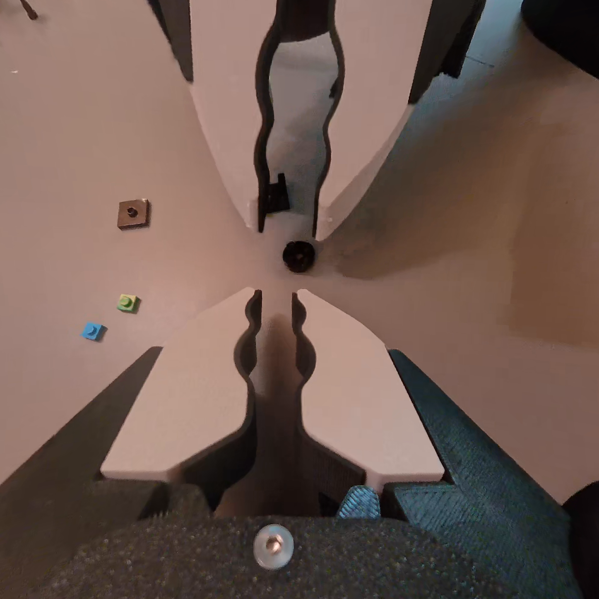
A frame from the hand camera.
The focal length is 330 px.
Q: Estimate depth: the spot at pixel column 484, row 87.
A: 20.1 cm
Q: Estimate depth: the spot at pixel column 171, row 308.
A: 16.1 cm
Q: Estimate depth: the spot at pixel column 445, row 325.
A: 15.2 cm
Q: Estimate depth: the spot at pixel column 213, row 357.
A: 8.8 cm
